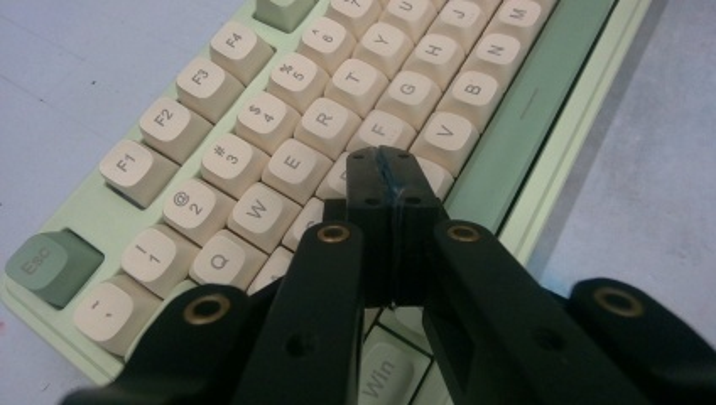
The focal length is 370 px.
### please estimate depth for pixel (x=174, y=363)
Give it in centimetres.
5.2 centimetres.

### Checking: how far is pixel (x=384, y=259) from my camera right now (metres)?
0.086 metres.

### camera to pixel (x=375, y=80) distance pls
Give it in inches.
5.0 inches.

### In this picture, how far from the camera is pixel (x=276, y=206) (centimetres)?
11.3 centimetres.

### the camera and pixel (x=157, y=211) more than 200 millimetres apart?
No.

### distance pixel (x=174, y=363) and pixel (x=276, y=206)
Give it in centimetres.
6.5 centimetres.

